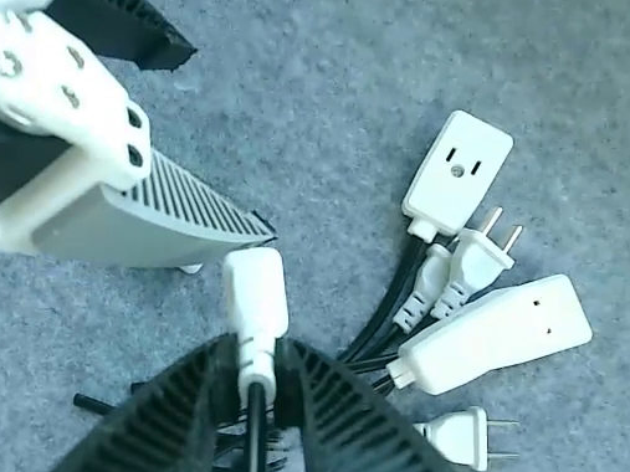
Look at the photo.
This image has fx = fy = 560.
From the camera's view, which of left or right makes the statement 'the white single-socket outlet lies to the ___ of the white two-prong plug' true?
right
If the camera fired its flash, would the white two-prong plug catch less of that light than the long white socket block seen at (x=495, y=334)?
no
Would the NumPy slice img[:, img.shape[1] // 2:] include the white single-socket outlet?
yes
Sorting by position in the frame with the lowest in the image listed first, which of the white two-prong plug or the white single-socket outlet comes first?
the white two-prong plug
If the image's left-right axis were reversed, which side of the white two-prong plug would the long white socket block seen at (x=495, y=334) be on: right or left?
left
